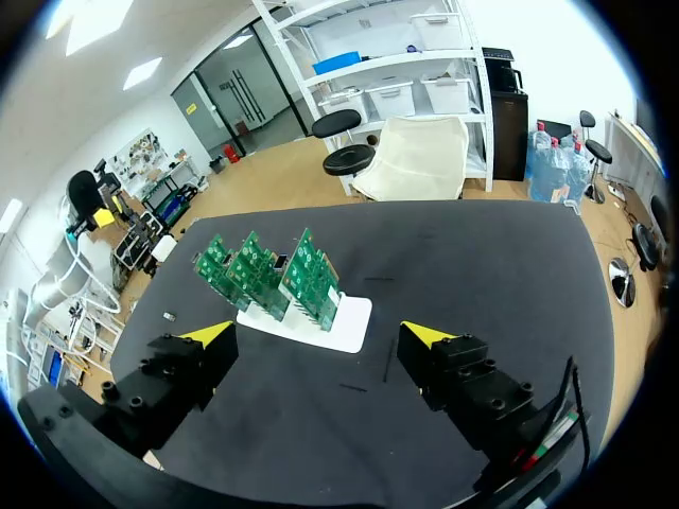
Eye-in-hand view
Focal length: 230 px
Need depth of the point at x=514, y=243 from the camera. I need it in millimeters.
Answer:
~256 millimeters
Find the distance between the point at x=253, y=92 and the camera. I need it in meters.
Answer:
~2.929 meters
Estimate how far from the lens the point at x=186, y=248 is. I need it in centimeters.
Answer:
~65.2 centimeters
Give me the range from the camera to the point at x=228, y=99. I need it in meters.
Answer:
~3.065 meters
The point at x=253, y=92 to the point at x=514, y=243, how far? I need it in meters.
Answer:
~3.992 meters
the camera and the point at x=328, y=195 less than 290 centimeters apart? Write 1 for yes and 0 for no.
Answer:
1
